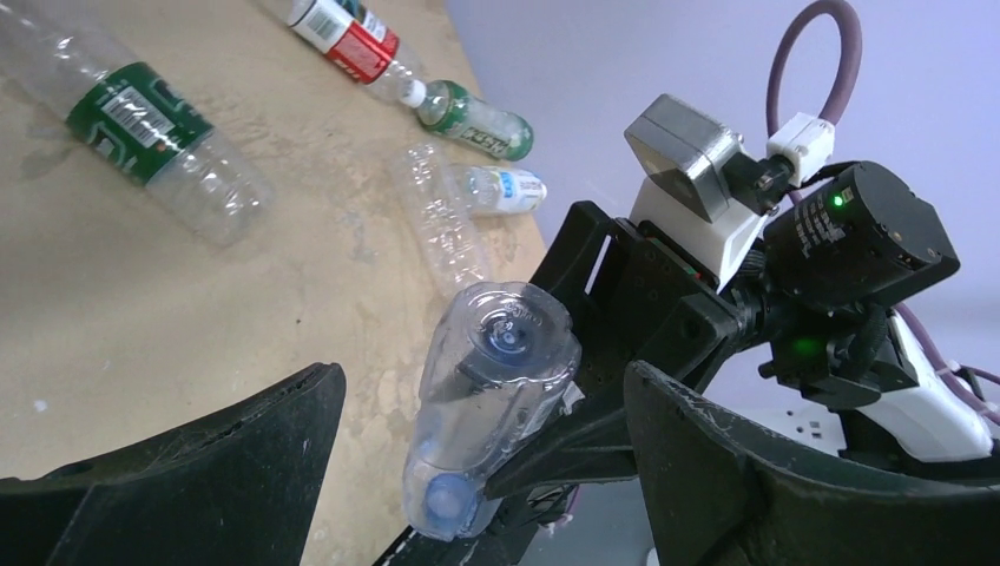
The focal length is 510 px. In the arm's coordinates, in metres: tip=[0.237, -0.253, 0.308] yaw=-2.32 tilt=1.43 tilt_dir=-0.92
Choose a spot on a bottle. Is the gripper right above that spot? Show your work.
Bottle: at (130, 117)
Where the gripper would land: (122, 470)
Gap right in the picture ≈ -0.079 m
Gap up in the picture ≈ 0.195 m
Picture right, in the arm's axes = (cos(yaw), sin(yaw)) = (cos(-2.32), sin(-2.32)) = (-0.681, -0.732)
Picture up, in the arm's axes = (-sin(yaw), cos(yaw)) = (0.732, -0.681)
Move = gap right × picture right + gap up × picture up = -0.079 × (-0.681, -0.732) + 0.195 × (0.732, -0.681) = (0.197, -0.075) m
Target = tip + move = (0.237, -0.253) + (0.197, -0.075) = (0.434, -0.328) m
Length of the move = √(0.197² + (-0.075)²) = 0.211 m
Lined up (within 0.02 m)? 0.211 ≥ 0.02, so no
